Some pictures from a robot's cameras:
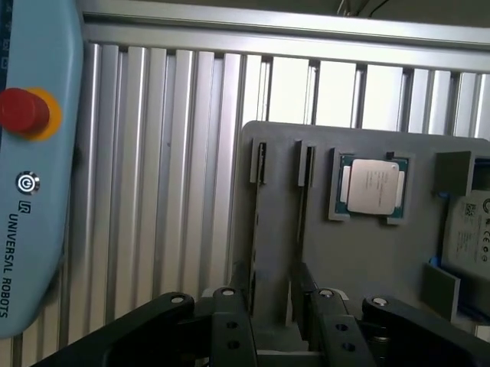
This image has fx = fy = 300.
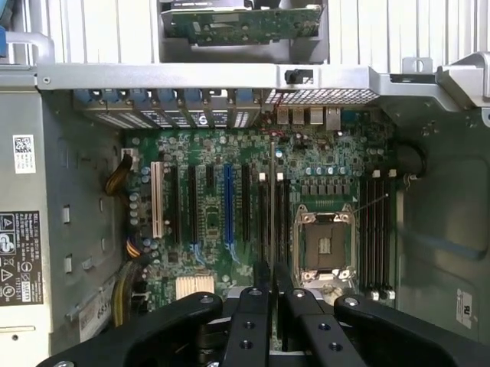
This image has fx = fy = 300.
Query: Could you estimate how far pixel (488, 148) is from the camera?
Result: 245 mm
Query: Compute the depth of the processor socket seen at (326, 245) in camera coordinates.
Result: 369 mm
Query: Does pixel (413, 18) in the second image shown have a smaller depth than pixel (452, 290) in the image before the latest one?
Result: no
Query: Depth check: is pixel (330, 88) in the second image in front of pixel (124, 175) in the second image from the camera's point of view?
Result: yes
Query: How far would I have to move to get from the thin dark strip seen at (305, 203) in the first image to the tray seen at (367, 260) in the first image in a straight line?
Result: 76 mm
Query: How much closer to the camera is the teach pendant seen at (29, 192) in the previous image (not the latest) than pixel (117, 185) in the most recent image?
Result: 70 mm
